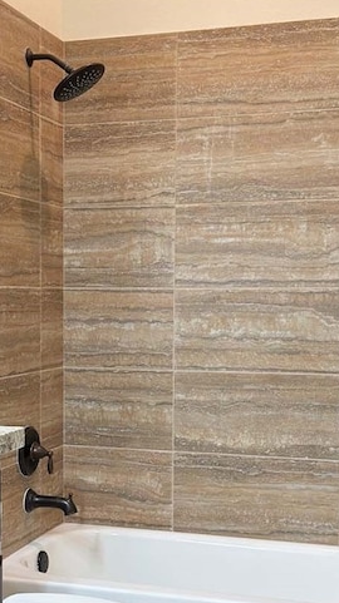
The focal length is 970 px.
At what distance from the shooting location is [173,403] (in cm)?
349

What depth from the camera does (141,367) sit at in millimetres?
3525

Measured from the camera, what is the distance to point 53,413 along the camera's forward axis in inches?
137

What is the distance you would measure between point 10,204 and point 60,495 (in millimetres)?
1134

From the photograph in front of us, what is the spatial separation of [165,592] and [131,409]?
2.81 ft

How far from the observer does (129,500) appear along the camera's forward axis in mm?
3528

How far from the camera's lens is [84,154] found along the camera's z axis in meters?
3.57

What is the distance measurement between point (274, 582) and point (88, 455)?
2.69ft

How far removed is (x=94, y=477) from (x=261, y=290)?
0.93m

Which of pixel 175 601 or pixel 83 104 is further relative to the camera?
pixel 83 104

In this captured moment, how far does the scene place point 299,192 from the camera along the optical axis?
3370mm

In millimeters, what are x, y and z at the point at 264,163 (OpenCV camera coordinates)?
(323, -471, 3405)

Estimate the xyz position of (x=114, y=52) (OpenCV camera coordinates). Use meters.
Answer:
(-0.20, -0.90, 3.56)

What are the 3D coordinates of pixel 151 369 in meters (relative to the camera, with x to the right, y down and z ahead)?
(-0.07, 0.25, 3.51)

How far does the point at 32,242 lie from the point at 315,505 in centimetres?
133

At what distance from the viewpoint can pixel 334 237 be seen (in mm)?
3332

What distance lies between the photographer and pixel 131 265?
3531 mm

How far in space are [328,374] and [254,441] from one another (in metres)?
0.35

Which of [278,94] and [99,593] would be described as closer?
[99,593]

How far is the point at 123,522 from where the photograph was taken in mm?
3529
